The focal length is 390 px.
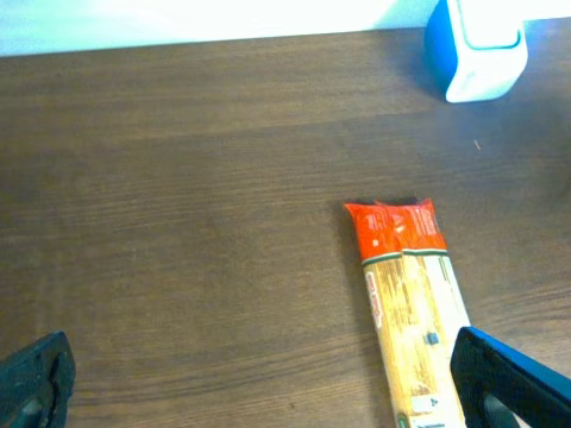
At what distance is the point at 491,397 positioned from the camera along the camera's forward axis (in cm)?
8.1

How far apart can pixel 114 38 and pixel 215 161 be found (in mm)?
218

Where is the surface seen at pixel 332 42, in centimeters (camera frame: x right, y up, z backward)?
(6.3, 23.3, -52.6)

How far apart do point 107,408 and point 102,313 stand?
0.080m

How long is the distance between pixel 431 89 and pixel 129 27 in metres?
0.391

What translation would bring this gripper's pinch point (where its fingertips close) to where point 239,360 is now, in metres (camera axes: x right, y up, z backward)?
(-0.035, -0.096, -0.246)

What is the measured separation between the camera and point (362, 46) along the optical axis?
0.528m

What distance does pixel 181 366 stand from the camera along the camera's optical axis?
1.091 ft

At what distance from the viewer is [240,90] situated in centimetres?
47.3

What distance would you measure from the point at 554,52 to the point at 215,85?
484mm

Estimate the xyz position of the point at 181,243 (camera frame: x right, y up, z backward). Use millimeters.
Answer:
(-104, -29, -381)

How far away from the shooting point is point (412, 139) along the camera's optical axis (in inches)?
18.47

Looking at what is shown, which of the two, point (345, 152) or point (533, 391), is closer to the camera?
point (533, 391)

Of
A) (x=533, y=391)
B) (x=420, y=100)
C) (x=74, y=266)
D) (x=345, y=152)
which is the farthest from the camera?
(x=420, y=100)

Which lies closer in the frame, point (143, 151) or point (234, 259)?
point (234, 259)

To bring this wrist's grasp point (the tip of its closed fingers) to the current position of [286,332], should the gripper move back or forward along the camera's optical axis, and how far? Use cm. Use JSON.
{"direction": "forward", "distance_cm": 26.1}

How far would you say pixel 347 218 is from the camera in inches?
16.31

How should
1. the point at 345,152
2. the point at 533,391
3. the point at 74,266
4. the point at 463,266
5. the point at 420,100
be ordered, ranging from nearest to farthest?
the point at 533,391 < the point at 74,266 < the point at 463,266 < the point at 345,152 < the point at 420,100

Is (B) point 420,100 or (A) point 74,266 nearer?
(A) point 74,266

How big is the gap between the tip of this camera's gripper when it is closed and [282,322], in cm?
27.2

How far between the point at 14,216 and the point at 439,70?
1.697 ft

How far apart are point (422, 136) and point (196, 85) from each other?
28.2cm

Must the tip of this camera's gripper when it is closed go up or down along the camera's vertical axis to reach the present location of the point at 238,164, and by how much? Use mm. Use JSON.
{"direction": "up", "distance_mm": 89}

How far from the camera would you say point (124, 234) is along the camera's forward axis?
37.8 cm

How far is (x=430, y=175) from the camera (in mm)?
450

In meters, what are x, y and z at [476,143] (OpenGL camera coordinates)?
(0.231, 0.086, -0.478)

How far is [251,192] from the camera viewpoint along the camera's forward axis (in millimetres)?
415
